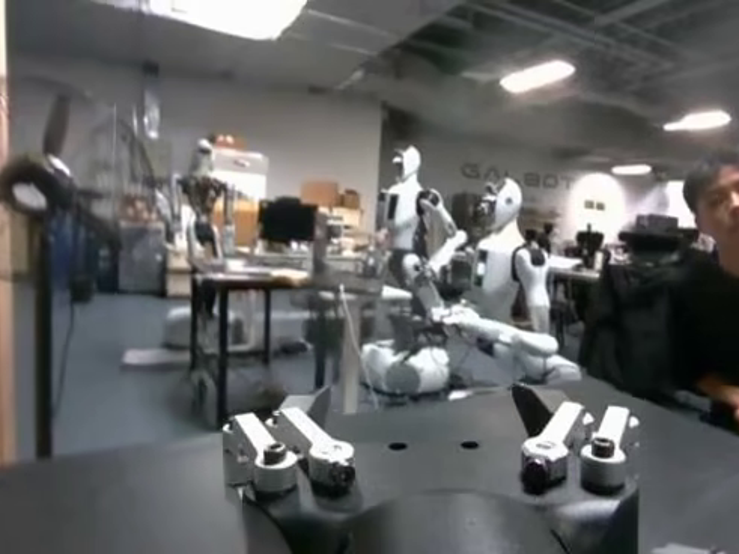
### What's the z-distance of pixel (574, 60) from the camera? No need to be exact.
Roughly 19 feet.

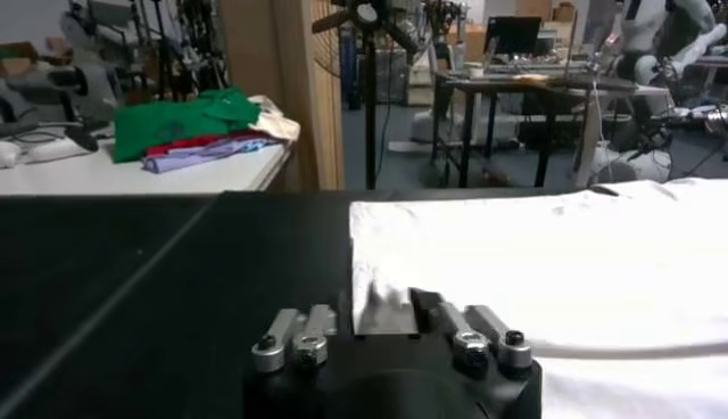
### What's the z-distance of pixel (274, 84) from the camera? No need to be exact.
Roughly 4 feet.

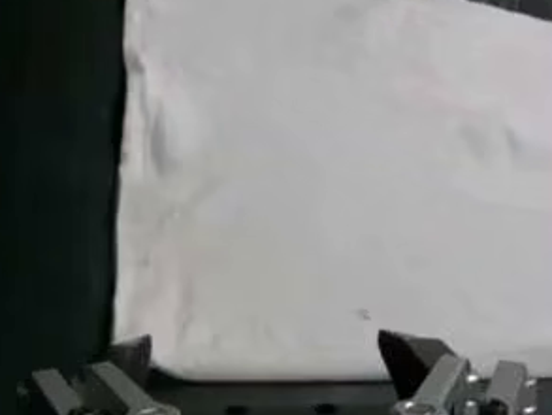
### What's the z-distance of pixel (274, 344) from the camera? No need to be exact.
Roughly 1 foot.

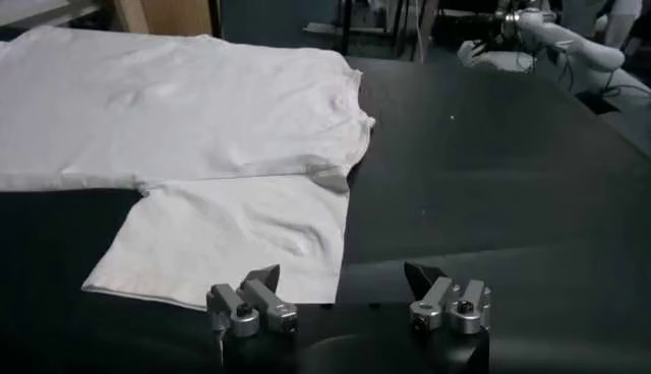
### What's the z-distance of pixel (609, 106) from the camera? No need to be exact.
Roughly 5 feet.

